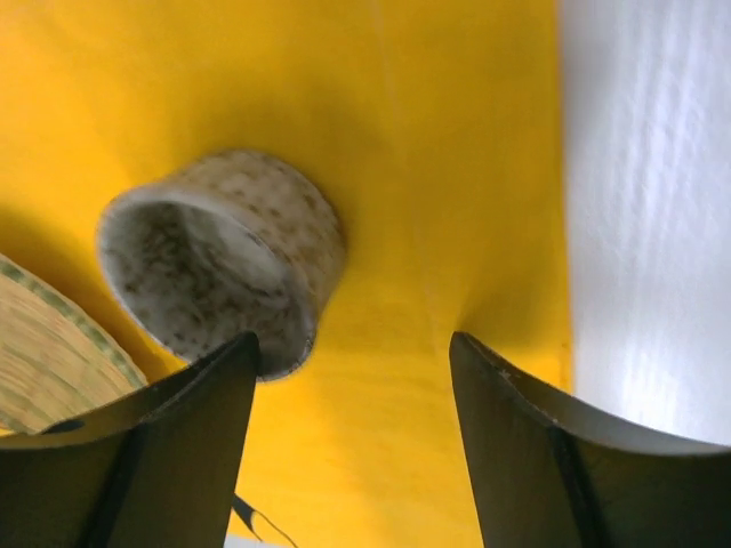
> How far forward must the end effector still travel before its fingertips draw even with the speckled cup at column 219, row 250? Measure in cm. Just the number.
2.1
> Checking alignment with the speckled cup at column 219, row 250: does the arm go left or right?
left
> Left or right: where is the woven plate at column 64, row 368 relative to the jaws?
left
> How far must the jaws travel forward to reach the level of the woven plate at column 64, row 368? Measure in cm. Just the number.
4.5
